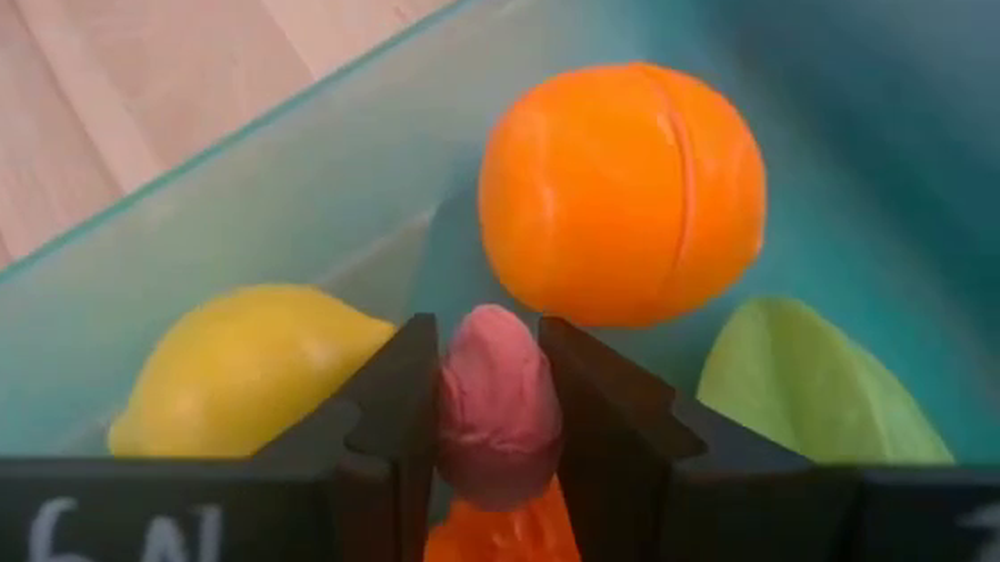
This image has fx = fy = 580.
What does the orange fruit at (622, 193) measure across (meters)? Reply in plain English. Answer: The physical width of the orange fruit at (622, 193) comes out to 0.052 meters.
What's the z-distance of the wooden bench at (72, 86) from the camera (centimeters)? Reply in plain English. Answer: The camera is separated from the wooden bench at (72, 86) by 16.2 centimeters.
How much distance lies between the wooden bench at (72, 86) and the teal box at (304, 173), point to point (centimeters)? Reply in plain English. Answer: Measured in 3D, the distance from the wooden bench at (72, 86) to the teal box at (304, 173) is 7.3 centimeters.
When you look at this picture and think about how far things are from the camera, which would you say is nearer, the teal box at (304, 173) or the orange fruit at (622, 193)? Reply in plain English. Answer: Between the teal box at (304, 173) and the orange fruit at (622, 193), the one more in the foreground is the orange fruit.
